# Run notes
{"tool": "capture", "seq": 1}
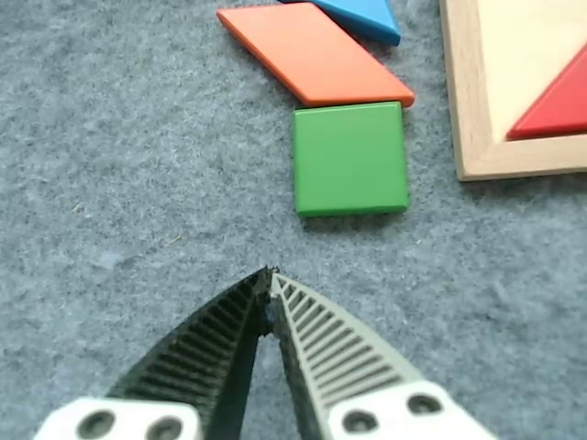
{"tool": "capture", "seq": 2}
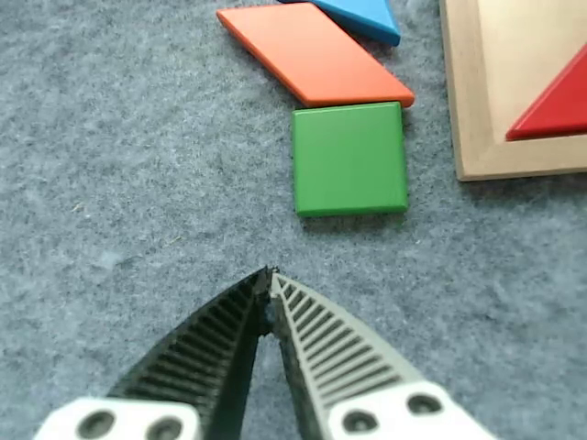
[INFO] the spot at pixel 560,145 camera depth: 12.3 centimetres
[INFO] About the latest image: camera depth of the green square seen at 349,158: 13.0 centimetres
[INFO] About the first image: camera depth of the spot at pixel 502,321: 12.6 centimetres
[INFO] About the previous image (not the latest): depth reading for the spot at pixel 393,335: 13.1 centimetres
